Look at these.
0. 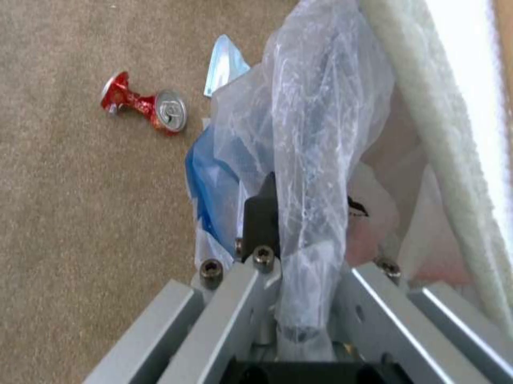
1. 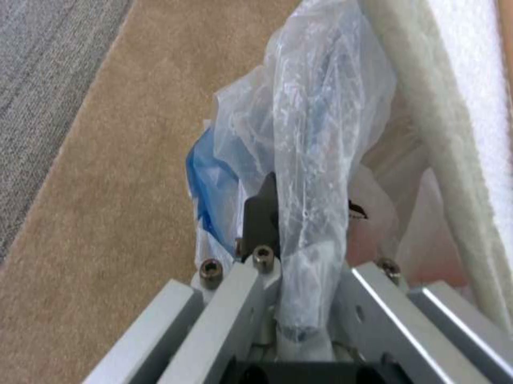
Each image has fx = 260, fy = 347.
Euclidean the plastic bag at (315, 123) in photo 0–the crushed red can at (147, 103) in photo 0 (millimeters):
389
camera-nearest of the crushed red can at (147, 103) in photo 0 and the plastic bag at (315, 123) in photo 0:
plastic bag
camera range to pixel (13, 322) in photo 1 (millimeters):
334
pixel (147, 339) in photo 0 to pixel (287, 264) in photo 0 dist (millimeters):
51
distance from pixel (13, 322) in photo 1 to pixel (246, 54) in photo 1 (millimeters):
568
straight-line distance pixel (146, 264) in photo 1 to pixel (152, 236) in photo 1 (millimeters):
35
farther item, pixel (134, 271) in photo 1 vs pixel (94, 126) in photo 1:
pixel (94, 126) in photo 1
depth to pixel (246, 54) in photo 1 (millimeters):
638
